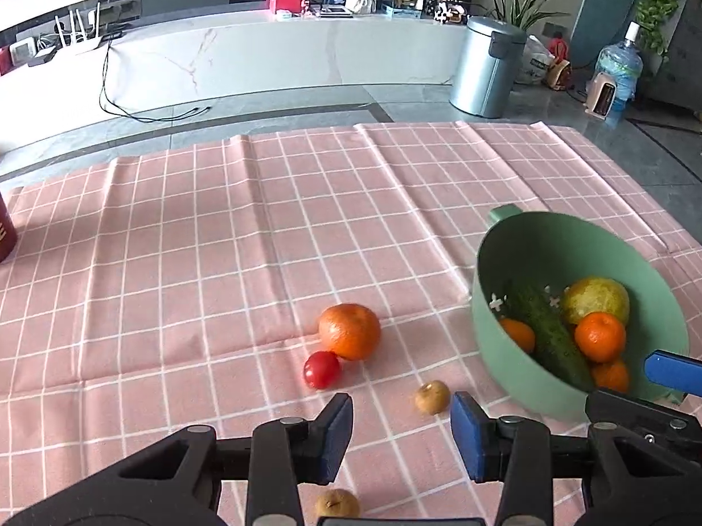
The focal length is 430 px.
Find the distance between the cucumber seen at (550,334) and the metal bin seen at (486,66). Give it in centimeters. roughly 147.9cm
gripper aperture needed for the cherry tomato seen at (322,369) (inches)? roughly 1.1in
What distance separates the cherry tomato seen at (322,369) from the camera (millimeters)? roughly 296mm
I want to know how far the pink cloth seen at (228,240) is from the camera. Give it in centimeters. roughly 38.9cm
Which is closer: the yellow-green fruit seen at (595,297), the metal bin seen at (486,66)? the yellow-green fruit
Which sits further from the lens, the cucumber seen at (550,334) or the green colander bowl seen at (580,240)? the green colander bowl
